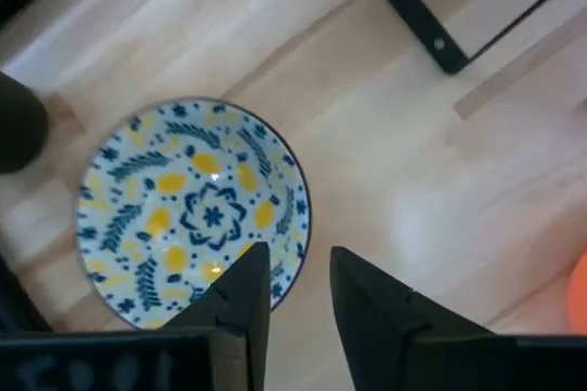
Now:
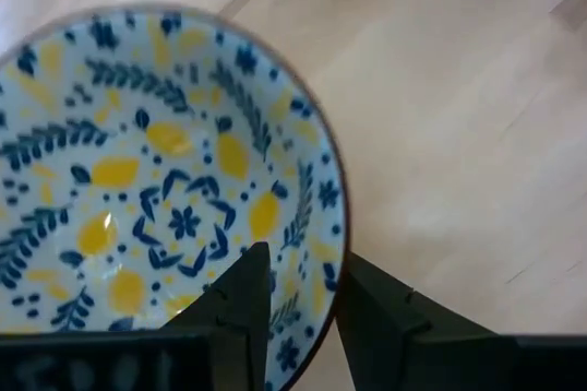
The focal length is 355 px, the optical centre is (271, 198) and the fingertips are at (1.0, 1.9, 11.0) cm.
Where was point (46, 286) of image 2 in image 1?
[131, 253]
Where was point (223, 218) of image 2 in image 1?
[238, 215]
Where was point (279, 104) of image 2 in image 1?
[277, 155]
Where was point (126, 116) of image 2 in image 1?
[181, 149]
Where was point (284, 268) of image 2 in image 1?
[276, 246]
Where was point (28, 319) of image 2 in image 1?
[124, 271]
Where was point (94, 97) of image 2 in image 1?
[165, 140]
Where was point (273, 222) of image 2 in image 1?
[270, 218]
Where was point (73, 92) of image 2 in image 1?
[154, 137]
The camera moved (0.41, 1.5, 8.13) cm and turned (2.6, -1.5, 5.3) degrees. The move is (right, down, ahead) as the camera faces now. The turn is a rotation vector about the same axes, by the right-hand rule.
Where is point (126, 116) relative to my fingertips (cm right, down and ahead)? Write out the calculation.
Same point in image 1: (181, 149)
Lens distortion: small
Without the rotation = (181, 149) rotated by (-2.6, 1.5, -5.3) degrees = (188, 174)
Parallax in x = 188 - 126 = 62 px
Pixels from centre = 188 - 271 = -83 px
Depth = (focal length * move right - pixels from centre * move ahead) / parallax = (355 * 0.41 - (-83) * 8.13) / 62 = (145.55 - (-674.79)) / 62 = 820.34 / 62 = 13.2 cm
Right of the camera = (x - centre x) * depth / focal length = (126 - 271) * 13.2 / 355 = -5.4 cm
Down from the camera = (y - centre y) * depth / focal length = (116 - 198) * 13.2 / 355 = -3.0 cm
Offset = (right, down, depth) - fingertips = (-5.4, -3.0, 13.2) - (1.0, 1.9, 11.0) = (-6.4, -4.9, 2.2) cm
Is that point where the fingertips would close? no
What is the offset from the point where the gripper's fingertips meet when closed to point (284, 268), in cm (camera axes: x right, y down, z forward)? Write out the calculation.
Same point in image 1: (276, 246)
Lens distortion: small
Without the rotation = (276, 246) rotated by (-2.6, 1.5, -5.3) degrees = (291, 261)
Parallax in x = 291 - 284 = 7 px, too small to triangulate
Depth ~ 11.8 cm
Right of the camera = (x - centre x) * depth / focal length = (284 - 271) * 11.8 / 355 = 0.4 cm
Down from the camera = (y - centre y) * depth / focal length = (268 - 198) * 11.8 / 355 = 2.3 cm
Offset = (right, down, depth) - fingertips = (0.4, 2.3, 11.8) - (1.0, 1.9, 11.0) = (-0.6, 0.4, 0.8) cm
Is that point where the fingertips would close? maybe
